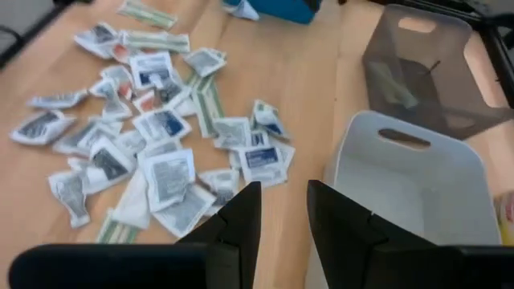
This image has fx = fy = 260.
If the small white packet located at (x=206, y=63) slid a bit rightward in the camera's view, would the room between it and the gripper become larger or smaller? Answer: smaller
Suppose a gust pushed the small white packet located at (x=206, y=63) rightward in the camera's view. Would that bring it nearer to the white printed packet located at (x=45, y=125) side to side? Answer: no
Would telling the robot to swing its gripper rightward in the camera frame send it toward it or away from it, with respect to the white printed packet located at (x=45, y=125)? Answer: away from it
